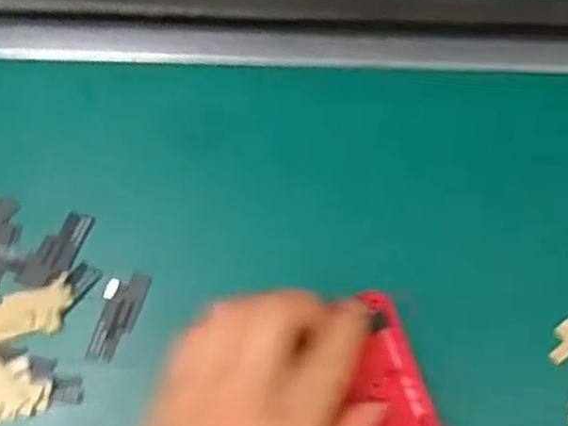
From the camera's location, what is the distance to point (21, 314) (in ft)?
1.11

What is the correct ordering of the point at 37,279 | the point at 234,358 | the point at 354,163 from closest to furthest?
the point at 234,358
the point at 37,279
the point at 354,163

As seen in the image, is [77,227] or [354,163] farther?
[354,163]

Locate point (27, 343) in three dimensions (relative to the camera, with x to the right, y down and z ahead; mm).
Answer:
(-112, 57, 336)

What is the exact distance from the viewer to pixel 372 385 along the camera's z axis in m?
0.31

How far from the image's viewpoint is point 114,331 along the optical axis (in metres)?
0.34

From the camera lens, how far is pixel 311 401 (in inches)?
10.90

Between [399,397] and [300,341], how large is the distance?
5.2 cm

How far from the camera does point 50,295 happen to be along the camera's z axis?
34.0cm

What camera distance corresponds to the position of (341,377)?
0.943 ft

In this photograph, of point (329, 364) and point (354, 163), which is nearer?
point (329, 364)

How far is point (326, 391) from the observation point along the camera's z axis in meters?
0.28

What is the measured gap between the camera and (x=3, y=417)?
0.33 metres

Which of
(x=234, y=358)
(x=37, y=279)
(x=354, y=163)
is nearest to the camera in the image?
(x=234, y=358)

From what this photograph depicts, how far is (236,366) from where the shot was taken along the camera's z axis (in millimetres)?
275

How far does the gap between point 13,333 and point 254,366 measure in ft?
0.41

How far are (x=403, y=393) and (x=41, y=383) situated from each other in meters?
0.15

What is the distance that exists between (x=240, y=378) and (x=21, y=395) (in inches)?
4.43

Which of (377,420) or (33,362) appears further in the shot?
(33,362)

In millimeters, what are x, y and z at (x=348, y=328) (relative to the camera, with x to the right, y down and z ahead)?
(26, 46, 301)

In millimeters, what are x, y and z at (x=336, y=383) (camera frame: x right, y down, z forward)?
(20, 65, 286)

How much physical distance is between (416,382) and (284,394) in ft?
0.22

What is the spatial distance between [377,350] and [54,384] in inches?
5.53
